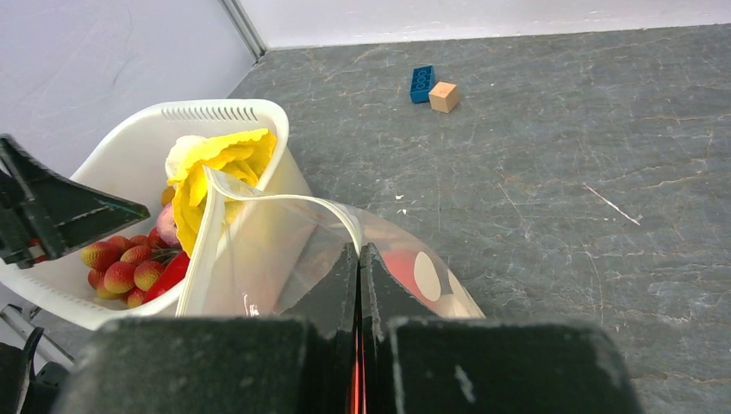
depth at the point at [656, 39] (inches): 19.5
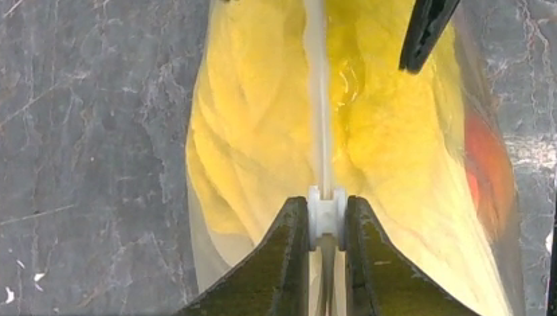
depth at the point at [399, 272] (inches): 3.6
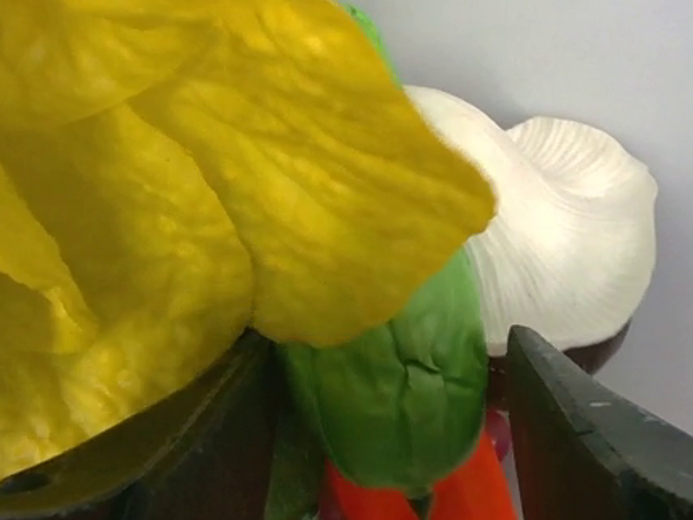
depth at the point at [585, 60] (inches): 6.3
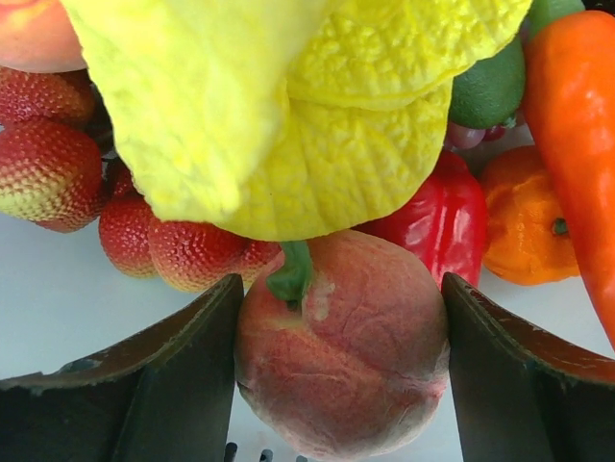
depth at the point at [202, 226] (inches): 6.7
